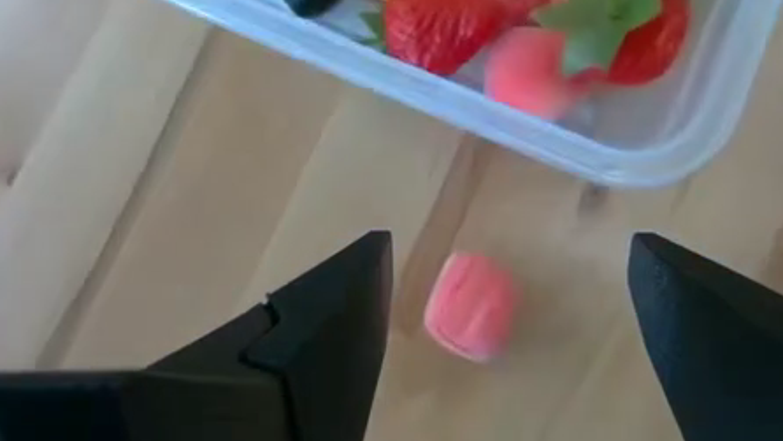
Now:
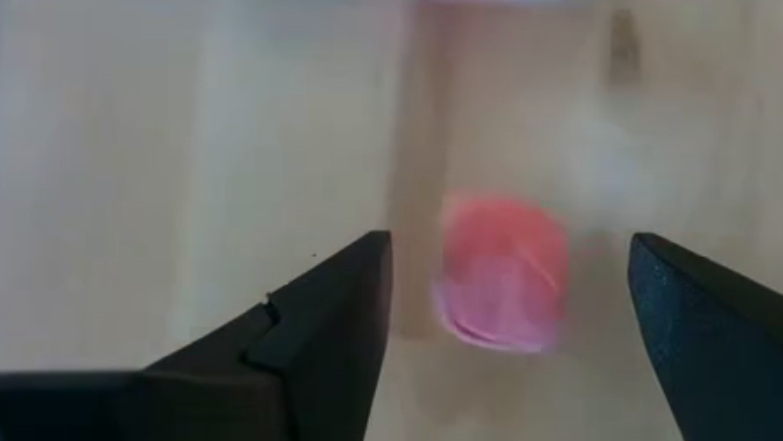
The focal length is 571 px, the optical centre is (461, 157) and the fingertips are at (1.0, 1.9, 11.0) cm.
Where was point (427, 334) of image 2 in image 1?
[416, 336]
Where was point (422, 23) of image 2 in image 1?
[468, 151]
